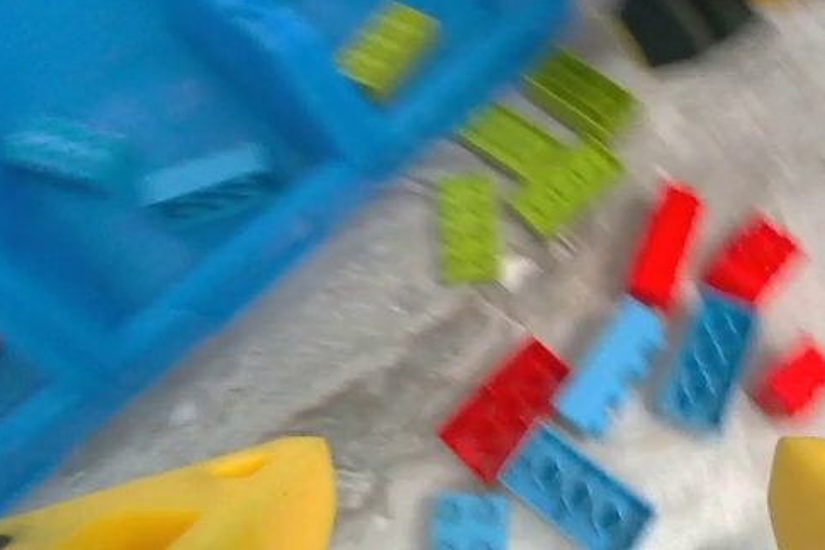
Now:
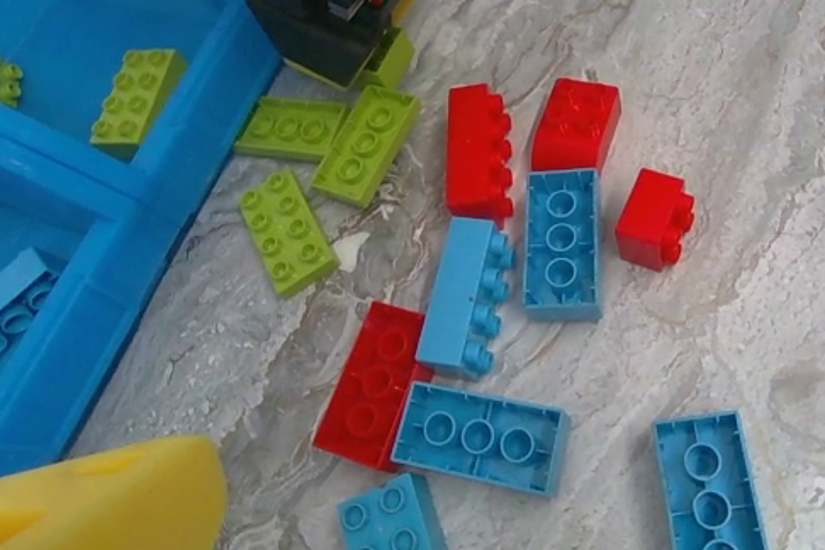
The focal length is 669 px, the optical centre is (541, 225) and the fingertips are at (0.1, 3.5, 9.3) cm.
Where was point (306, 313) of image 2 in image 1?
[459, 308]
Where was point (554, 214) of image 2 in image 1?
[708, 330]
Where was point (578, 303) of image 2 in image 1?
[698, 417]
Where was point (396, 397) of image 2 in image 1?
[517, 425]
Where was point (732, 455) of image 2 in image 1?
out of view
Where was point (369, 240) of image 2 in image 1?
[535, 271]
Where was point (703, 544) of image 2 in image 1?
out of view
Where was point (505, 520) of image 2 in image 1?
out of view
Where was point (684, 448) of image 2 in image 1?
out of view
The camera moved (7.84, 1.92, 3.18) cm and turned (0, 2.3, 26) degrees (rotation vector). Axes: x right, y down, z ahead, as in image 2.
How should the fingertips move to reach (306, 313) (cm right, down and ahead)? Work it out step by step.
Same point in image 1: (459, 308)
Lens distortion: small
Corrected for the turn = (459, 308) rotated by (0, -2.3, -26) degrees = (478, 342)
Parallax in x = 478 - 306 = 172 px
Pixels from centre = 478 - 541 = -63 px
Depth = (focal length * move right - pixels from centre * move ahead) / parallax = (669 * 7.84 - (-63) * 3.18) / 172 = (5244.96 - (-200.34)) / 172 = 5445.3 / 172 = 31.7 cm
Right of the camera = (x - centre x) * depth / focal length = (306 - 541) * 31.7 / 669 = -11.1 cm
Down from the camera = (y - centre y) * depth / focal length = (313 - 225) * 31.7 / 669 = 4.2 cm
From the fingertips = (right, down, depth) - fingertips = (-11.1, 4.2, 31.7) - (0.1, 3.5, 9.3) = (-11.2, 0.7, 22.4) cm
Between the fingers? no
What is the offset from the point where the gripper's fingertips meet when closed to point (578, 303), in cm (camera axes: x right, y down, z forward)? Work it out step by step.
Same point in image 1: (698, 417)
Lens distortion: small
Corrected for the turn = (698, 417) rotated by (0, -2.3, -26) degrees = (738, 334)
Parallax in x = 738 - 578 = 160 px
Pixels from centre = 738 - 541 = 197 px
Depth = (focal length * move right - pixels from centre * move ahead) / parallax = (669 * 7.84 - 197 * 3.18) / 160 = (5244.96 - 626.46) / 160 = 4618.5 / 160 = 28.9 cm
Right of the camera = (x - centre x) * depth / focal length = (578 - 541) * 28.9 / 669 = 1.6 cm
Down from the camera = (y - centre y) * depth / focal length = (303 - 225) * 28.9 / 669 = 3.4 cm
From the fingertips = (right, down, depth) - fingertips = (1.6, 3.4, 28.9) - (0.1, 3.5, 9.3) = (1.5, -0.1, 19.6) cm
Between the fingers? no
